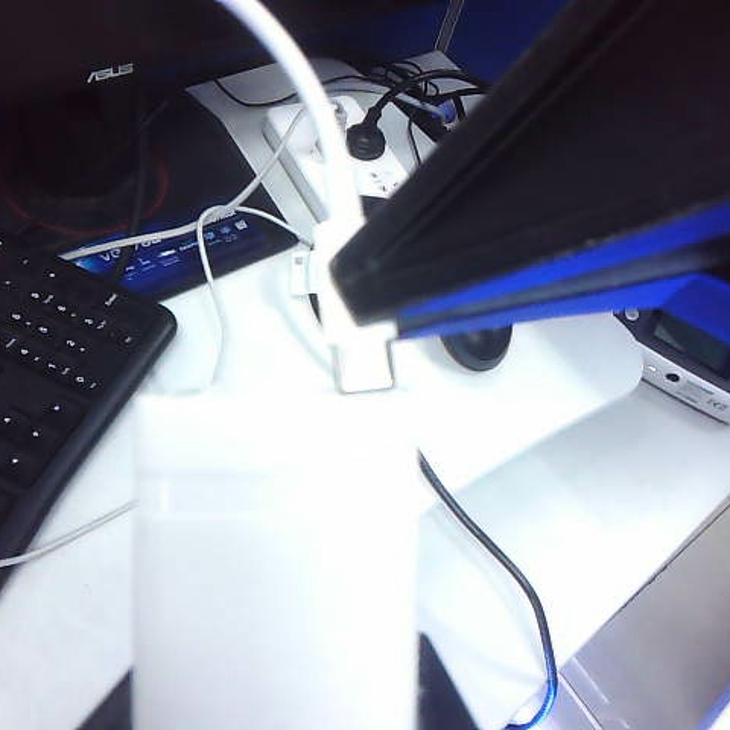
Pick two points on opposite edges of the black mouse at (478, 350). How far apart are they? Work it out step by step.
Real size ≈ 4.3 cm
Endpoints: (451, 355), (507, 346)
Size in the image = √((507 - 451)² + (355 - 346)²) = 57 px
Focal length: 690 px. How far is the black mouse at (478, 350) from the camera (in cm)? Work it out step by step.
Depth = focal length × real size / size in the image = 690 × 4.3 / 57 = 52.1 cm
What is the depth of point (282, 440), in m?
0.093
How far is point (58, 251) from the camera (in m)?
0.486
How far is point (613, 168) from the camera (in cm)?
8.9
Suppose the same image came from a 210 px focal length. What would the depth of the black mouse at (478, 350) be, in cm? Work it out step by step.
Depth = focal length × real size / size in the image = 210 × 4.3 / 57 = 15.8 cm
